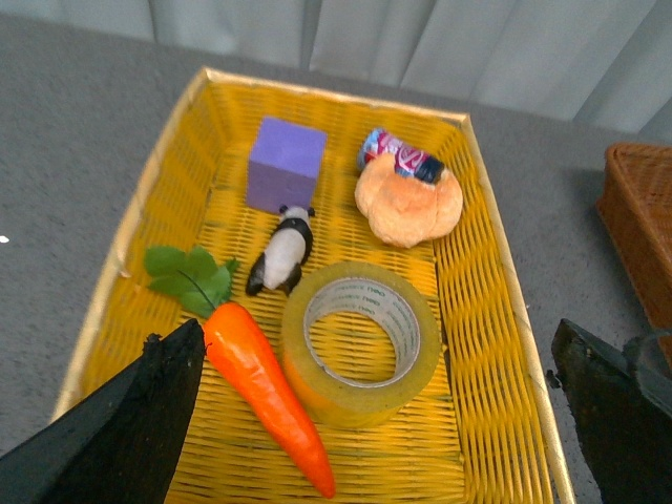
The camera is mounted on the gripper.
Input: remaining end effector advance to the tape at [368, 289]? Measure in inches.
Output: 7.3 in
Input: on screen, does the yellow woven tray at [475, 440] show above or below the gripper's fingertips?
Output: below
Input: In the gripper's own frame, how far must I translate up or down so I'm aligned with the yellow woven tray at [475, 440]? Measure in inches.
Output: down by 7.6 in
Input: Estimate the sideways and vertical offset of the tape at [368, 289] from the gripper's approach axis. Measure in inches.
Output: right by 0.6 in, down by 4.4 in
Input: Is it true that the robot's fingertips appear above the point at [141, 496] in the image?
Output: yes
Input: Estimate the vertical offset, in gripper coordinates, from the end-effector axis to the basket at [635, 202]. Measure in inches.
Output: down by 3.5 in
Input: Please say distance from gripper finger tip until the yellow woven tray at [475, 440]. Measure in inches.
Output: 9.5 in
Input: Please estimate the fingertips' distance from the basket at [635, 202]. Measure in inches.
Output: 16.8 in
